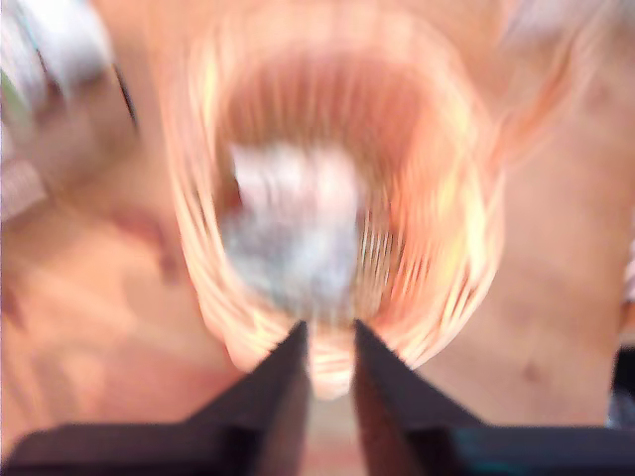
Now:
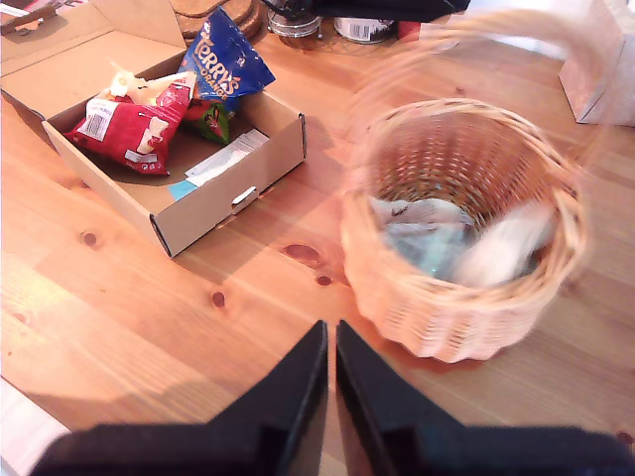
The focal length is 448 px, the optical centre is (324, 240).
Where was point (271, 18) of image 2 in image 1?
out of view
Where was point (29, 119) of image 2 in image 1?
out of view
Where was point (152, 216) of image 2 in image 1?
out of view
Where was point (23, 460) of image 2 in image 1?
out of view
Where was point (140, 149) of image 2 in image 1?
out of view
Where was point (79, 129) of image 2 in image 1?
out of view
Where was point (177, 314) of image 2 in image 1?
out of view
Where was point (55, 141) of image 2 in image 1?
out of view
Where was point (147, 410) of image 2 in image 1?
out of view
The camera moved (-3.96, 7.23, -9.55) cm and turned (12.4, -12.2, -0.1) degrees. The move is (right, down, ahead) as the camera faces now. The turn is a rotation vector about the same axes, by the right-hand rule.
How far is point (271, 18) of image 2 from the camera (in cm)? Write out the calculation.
In image 1: out of view, so can't triangulate
Depth by eye ≈ 68.7 cm
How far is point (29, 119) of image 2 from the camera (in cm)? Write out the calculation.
In image 1: out of view, so can't triangulate
Depth by eye ≈ 57.8 cm
